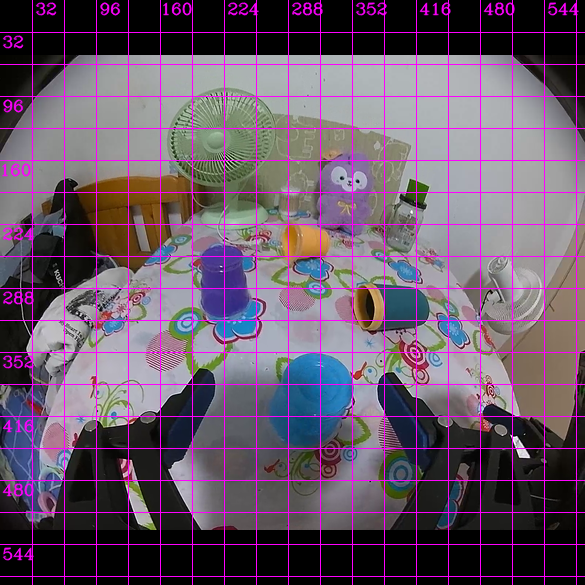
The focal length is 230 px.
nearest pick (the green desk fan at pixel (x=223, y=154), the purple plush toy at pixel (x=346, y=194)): the green desk fan
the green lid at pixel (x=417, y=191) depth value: 41.5 cm
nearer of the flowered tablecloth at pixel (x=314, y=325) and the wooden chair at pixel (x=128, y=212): the flowered tablecloth
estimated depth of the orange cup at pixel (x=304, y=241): 36.6 cm
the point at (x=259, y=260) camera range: 40.4 cm
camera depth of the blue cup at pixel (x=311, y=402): 14.5 cm
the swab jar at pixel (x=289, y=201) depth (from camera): 55.1 cm
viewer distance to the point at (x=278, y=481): 16.1 cm
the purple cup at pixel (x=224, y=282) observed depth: 25.7 cm
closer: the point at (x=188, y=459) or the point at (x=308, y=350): the point at (x=188, y=459)
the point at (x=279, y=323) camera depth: 30.0 cm
